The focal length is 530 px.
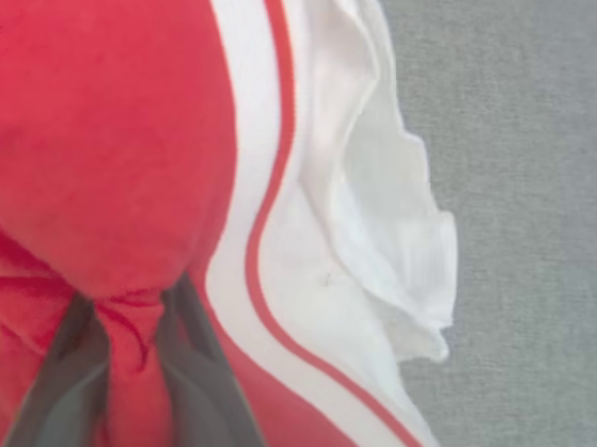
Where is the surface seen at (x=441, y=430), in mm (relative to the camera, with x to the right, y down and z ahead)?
(52, 77, 211)

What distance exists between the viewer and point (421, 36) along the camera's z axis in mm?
250

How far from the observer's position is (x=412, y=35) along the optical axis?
9.79 inches

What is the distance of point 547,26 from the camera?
0.920 ft

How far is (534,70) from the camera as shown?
0.27 metres

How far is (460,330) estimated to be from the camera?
0.22 m

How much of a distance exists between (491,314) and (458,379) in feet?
0.10

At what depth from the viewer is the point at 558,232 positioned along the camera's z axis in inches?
9.87

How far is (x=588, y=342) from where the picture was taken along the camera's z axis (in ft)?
0.80

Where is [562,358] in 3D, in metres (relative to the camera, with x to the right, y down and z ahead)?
(0.103, 0.055, 0.238)

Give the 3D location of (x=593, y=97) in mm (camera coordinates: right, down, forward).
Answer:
(131, -57, 278)

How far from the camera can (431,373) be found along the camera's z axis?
21.4 centimetres

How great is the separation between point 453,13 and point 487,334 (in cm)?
14.2

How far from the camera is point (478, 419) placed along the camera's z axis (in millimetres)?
218
